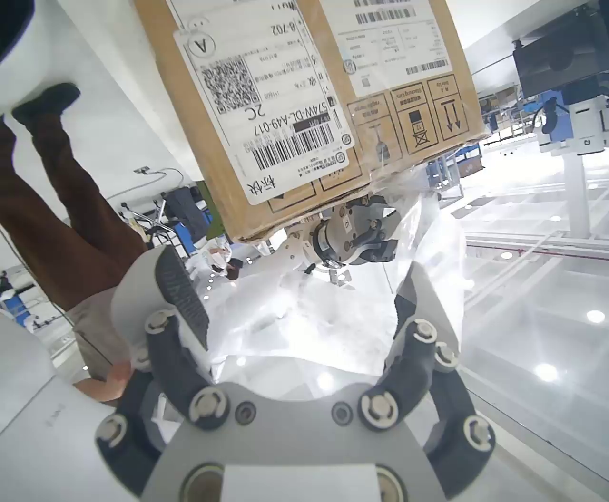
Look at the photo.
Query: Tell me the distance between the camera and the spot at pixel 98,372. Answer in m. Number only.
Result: 0.796
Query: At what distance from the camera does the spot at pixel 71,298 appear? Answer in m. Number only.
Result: 0.742
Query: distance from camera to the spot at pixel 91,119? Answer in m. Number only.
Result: 1.048
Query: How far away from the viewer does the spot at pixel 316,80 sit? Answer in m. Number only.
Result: 0.138
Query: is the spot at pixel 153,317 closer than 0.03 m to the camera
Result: nope
